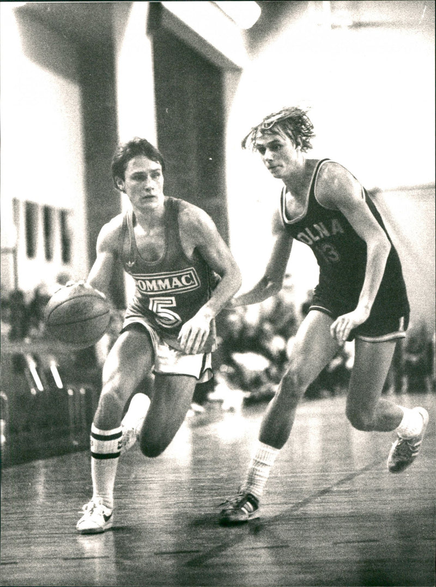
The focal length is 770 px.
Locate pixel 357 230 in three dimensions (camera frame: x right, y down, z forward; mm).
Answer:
(581, -261, 3221)

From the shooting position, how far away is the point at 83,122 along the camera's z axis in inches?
138

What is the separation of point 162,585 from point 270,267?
4.58ft

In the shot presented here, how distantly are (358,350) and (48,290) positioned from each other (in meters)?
1.38

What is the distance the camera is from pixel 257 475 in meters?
3.25

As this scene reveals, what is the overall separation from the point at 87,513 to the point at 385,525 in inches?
47.3

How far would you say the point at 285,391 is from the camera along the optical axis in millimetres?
3211

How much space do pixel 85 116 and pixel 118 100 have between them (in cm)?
16

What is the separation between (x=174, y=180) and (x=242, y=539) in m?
1.52

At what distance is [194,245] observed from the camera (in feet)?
11.0

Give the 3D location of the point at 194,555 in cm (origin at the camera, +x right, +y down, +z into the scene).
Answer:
(-9, 97, 286)

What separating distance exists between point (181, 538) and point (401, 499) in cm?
93

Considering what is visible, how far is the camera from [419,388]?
3.51 meters

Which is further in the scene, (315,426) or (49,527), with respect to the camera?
(315,426)

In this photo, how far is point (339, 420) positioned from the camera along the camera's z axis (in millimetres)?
4668

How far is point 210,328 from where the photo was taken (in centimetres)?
335

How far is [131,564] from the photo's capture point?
2781 millimetres

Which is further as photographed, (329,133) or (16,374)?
(16,374)

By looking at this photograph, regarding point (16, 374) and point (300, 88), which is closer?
point (300, 88)

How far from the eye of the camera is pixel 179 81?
3.48 metres

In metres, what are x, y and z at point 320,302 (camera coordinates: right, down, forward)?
(0.44, 0.04, 3.32)
